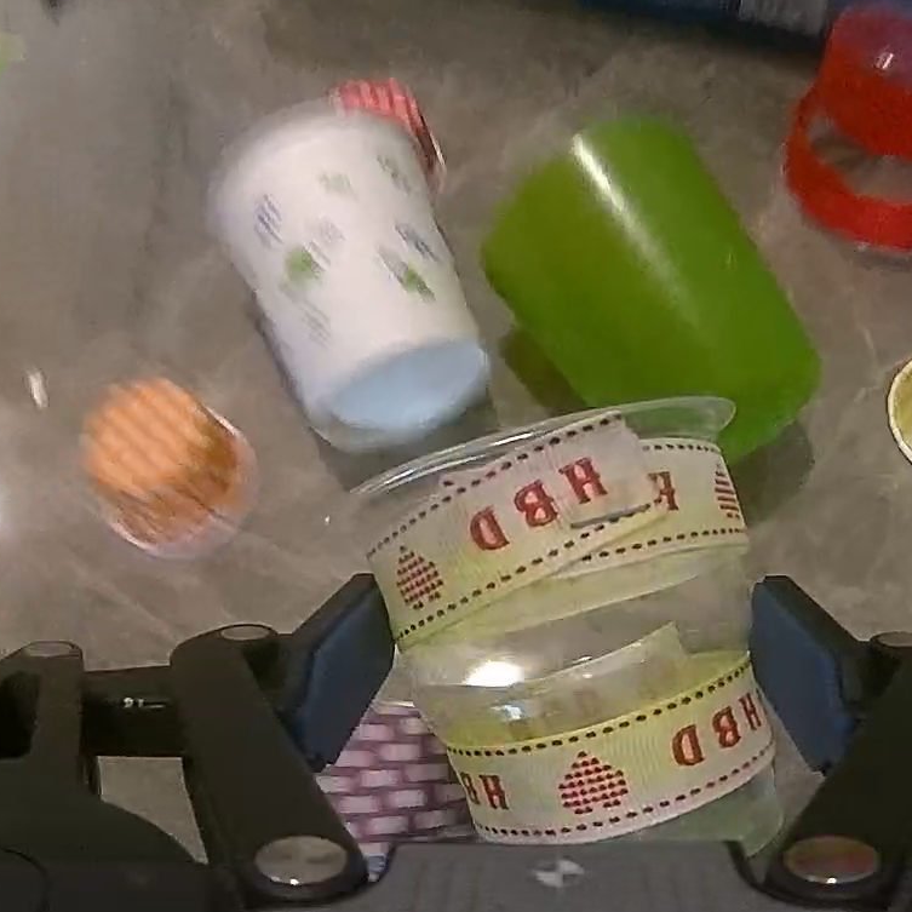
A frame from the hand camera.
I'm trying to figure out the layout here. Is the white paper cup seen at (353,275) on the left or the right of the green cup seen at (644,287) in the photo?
left
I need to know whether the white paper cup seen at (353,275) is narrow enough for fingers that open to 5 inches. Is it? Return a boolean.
true
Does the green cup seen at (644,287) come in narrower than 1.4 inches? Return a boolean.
false
